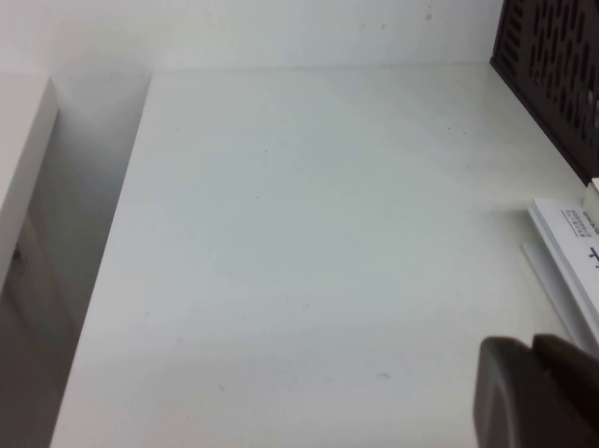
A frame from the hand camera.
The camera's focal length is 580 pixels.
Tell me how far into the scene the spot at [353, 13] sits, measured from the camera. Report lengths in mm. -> It's roughly 557mm from the lens.
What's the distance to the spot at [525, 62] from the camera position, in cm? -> 52.7cm, roughly.
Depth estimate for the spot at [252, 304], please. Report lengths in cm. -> The spot at [252, 304] sits about 33.7cm away.
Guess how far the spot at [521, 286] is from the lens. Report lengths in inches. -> The spot at [521, 286] sits about 13.9in away.
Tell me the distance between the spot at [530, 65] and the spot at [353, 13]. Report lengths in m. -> Around 0.167m, point to point.
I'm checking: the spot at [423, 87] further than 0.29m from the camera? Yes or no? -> yes
